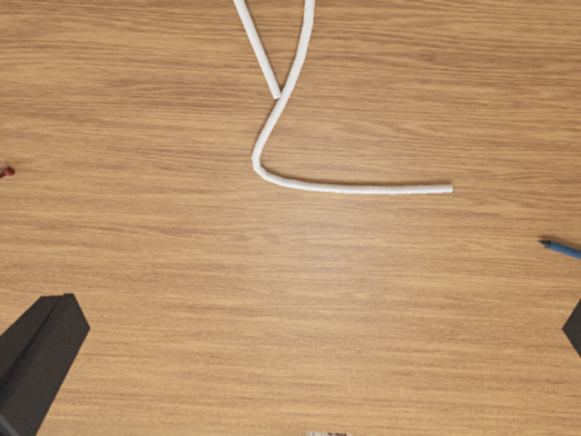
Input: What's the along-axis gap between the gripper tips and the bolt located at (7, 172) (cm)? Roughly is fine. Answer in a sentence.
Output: The remaining forward travel before the fingers are even with the bolt located at (7, 172) is 22 cm.
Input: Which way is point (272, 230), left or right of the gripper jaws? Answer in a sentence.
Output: Measured against the claw, point (272, 230) lies left.
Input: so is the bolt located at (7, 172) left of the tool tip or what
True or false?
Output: true
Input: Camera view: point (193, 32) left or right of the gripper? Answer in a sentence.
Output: The side of the gripper that point (193, 32) is on is the left.
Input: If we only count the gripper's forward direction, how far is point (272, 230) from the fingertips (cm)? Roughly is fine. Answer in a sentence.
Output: To be level with point (272, 230), the gripper must still advance 23 cm.
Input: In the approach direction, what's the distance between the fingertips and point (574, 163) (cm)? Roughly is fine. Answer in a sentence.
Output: Point (574, 163) lies ahead of the gripper tips, along the gripper axis, by 22 cm.
